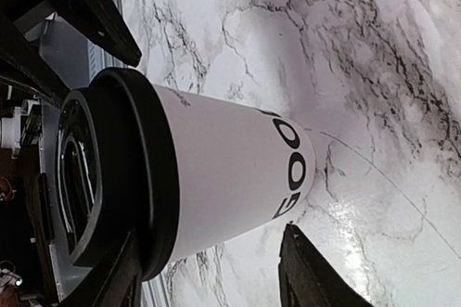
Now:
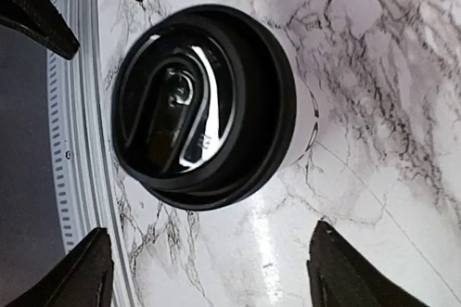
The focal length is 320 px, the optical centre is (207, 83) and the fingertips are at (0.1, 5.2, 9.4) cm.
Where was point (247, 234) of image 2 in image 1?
[269, 252]
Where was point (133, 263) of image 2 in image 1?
[169, 284]
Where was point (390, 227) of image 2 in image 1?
[433, 243]
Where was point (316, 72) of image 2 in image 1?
[324, 53]
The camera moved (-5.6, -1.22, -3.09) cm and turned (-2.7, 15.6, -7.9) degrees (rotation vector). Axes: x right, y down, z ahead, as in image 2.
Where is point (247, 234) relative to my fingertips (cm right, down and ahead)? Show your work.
Same point in image 1: (269, 252)
Lens distortion: significant, but it mostly cancels in the depth
Without the rotation = (269, 252) rotated by (2.7, -15.6, 7.9) degrees = (159, 233)
Disparity in x = 159 - 247 = -88 px
Pixels from centre = 159 - 207 = -48 px
Depth = (focal length * move right - pixels from centre * move ahead) / disparity = (320 * (-5.6) - (-48) * (-3.09)) / (-88) = (-1792 - 148.32) / (-88) = -1940.32 / (-88) = 22.0 cm
Right of the camera ~ 3.0 cm
Down from the camera ~ 11.3 cm
From the fingertips = (right, down, depth) - fingertips = (3.0, 11.3, 22.0) - (0.1, 5.2, 9.4) = (2.9, 6.1, 12.6) cm
Would the fingertips close on that exact spot? no
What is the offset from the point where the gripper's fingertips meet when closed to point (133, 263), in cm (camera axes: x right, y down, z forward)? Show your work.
Same point in image 1: (169, 284)
Lens distortion: significant, but it mostly cancels in the depth
Without the rotation = (169, 284) rotated by (2.7, -15.6, 7.9) degrees = (49, 266)
Disparity in x = 49 - 133 = -84 px
Pixels from centre = 49 - 207 = -158 px
Depth = (focal length * move right - pixels from centre * move ahead) / disparity = (320 * (-5.6) - (-158) * (-3.09)) / (-84) = (-1792 - 488.22) / (-84) = -2280.22 / (-84) = 27.1 cm
Right of the camera ~ -7.2 cm
Down from the camera ~ 17.5 cm
From the fingertips = (right, down, depth) - fingertips = (-7.2, 17.5, 27.1) - (0.1, 5.2, 9.4) = (-7.3, 12.3, 17.7) cm
Would the fingertips close on that exact spot? no
